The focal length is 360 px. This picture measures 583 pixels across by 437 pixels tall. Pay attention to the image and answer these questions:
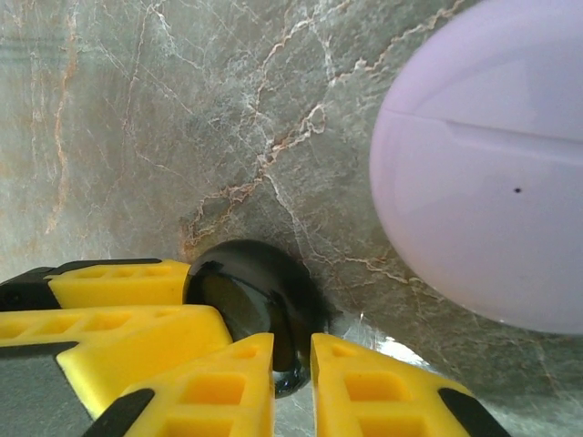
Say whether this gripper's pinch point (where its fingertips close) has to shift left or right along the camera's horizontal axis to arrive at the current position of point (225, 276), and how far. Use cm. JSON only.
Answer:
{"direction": "left", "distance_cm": 2.0}

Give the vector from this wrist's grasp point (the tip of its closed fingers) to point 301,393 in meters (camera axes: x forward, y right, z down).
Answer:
(0.032, 0.002, 0.028)

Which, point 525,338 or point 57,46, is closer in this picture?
point 525,338

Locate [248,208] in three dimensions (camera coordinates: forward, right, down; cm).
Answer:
(11.2, -1.5, -0.2)

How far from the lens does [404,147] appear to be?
0.05 m

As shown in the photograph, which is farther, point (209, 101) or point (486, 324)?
point (209, 101)

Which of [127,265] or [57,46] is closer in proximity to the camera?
[127,265]

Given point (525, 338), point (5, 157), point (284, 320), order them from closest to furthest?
1. point (525, 338)
2. point (284, 320)
3. point (5, 157)

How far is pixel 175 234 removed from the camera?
5.73 inches

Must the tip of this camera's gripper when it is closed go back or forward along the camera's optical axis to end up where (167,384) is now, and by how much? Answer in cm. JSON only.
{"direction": "back", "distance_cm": 2.8}

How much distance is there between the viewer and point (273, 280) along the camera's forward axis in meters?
0.10

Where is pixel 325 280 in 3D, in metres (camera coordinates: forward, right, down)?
(0.101, 0.009, 0.019)

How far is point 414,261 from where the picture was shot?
6.0 cm

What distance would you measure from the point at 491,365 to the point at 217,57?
4.10 inches

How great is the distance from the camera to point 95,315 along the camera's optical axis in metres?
0.10

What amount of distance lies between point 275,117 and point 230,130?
0.062ft

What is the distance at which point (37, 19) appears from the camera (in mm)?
163

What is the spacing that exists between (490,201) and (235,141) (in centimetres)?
7.6

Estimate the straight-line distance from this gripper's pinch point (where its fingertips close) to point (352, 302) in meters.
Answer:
0.02

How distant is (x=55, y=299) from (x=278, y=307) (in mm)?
82

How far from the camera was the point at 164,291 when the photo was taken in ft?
0.41

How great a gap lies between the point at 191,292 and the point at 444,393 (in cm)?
7.8

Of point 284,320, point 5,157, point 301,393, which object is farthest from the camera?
point 5,157

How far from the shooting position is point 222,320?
0.10m

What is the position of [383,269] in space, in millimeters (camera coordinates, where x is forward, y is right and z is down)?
(88, 22, 13)

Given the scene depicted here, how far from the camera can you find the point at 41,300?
11.9 cm

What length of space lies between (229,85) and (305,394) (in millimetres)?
105
